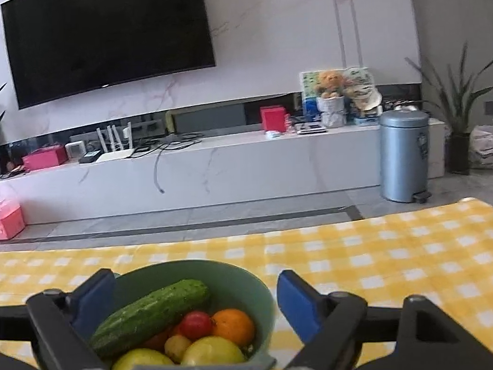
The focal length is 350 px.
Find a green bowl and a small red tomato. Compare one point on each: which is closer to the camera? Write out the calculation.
Green bowl: at (232, 285), depth ≈ 35.8 cm
Small red tomato: at (196, 326), depth ≈ 31.3 cm
Depths: 31.3 < 35.8
Closer: small red tomato
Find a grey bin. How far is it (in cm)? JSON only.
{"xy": [402, 128], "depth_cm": 132.8}
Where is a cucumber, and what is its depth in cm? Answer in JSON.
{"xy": [138, 322], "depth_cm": 30.0}
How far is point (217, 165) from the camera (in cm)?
172.0
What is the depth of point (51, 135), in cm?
205.6
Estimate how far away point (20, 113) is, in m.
2.013
